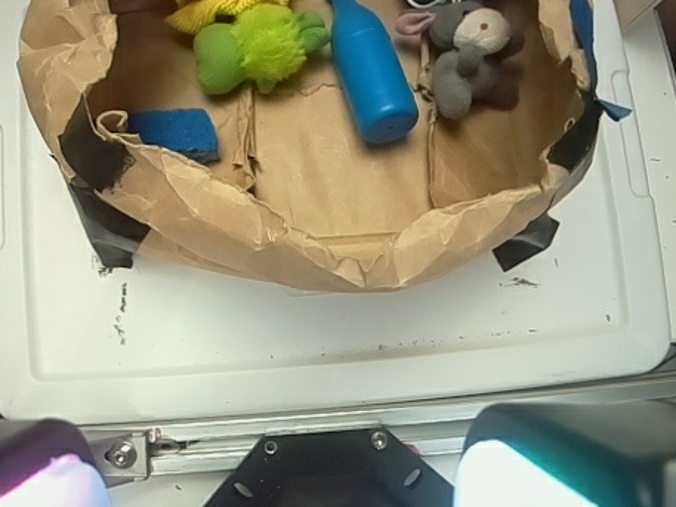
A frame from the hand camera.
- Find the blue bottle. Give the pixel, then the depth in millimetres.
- (369, 55), 273 millimetres
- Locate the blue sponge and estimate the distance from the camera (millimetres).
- (178, 135), 263 millimetres
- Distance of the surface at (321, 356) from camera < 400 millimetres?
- Yes.
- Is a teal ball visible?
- No.
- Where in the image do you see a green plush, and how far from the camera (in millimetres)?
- (256, 49), 261 millimetres
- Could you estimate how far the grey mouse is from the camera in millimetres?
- 269 millimetres.
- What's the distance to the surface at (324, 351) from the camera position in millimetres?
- 281 millimetres.
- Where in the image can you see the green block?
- No green block in view, so I can't say.
